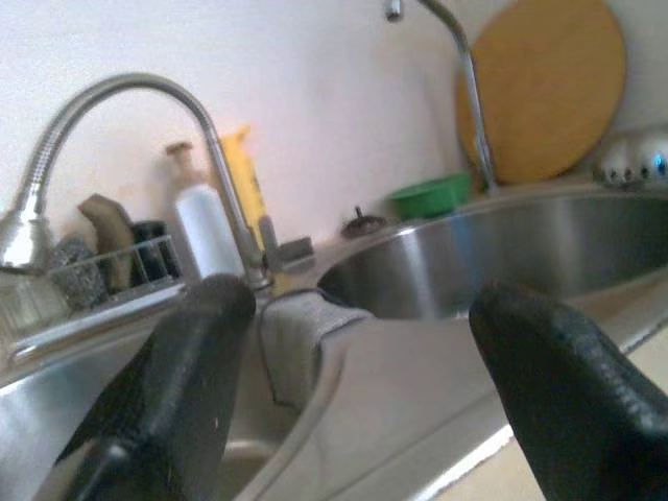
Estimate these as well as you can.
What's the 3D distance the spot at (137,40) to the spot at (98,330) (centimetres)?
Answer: 37.4 cm
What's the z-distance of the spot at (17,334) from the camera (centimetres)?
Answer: 46.3 cm
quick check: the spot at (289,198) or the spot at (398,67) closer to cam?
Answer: the spot at (289,198)
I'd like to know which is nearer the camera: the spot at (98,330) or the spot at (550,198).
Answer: the spot at (98,330)
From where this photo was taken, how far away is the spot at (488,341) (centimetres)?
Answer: 9.3 cm
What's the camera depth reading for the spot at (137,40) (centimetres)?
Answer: 55.6 cm
